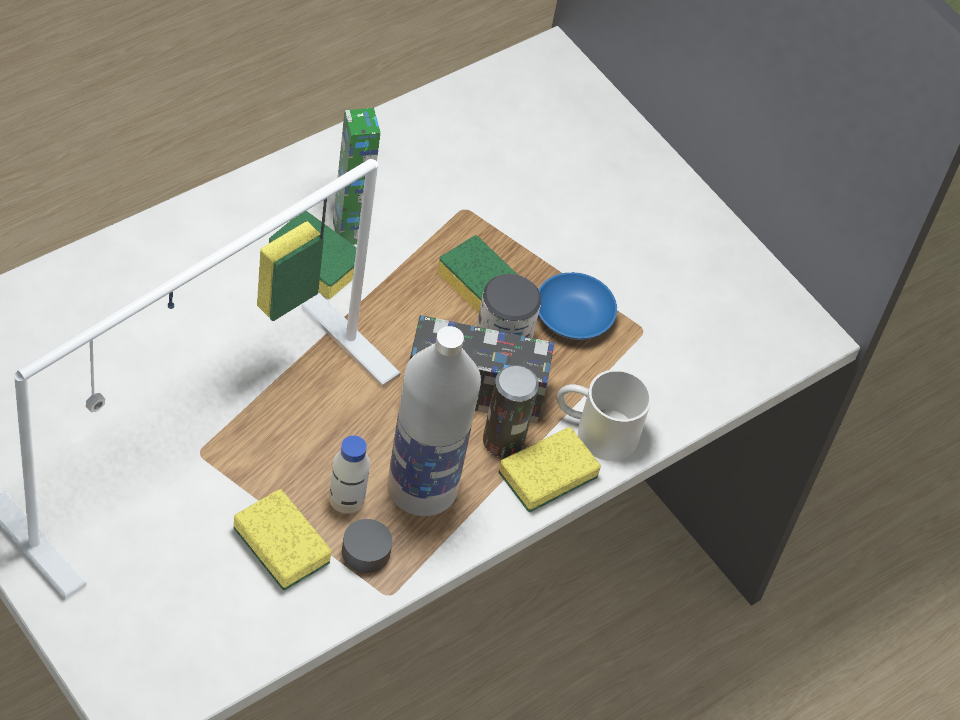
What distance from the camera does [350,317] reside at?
2.748 meters

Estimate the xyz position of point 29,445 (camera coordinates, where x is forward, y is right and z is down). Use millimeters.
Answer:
(2386, -494, 94)

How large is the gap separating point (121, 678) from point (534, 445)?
58.6cm

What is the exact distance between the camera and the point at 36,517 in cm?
250.9

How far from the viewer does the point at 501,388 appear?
103.27 inches

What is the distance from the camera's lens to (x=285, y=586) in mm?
2570

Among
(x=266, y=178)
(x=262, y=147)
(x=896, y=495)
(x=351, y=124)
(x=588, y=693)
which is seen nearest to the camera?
(x=351, y=124)

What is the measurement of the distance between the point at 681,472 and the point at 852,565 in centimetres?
32.8

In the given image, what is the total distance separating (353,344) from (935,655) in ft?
3.928

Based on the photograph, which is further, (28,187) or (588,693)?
(28,187)

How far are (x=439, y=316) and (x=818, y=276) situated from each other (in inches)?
20.17

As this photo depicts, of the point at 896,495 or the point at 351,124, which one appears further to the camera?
the point at 896,495

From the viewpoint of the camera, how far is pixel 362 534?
2603 mm

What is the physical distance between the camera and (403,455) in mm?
2580

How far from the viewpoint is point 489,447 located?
2.716m

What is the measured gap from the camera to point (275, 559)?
2567mm

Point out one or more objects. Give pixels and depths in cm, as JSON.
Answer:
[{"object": "bottle", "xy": [350, 476], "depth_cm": 258.4}, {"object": "can", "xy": [510, 411], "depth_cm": 263.8}]

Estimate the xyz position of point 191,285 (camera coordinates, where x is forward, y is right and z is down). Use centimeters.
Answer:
(282.4, -37.4, -9.7)
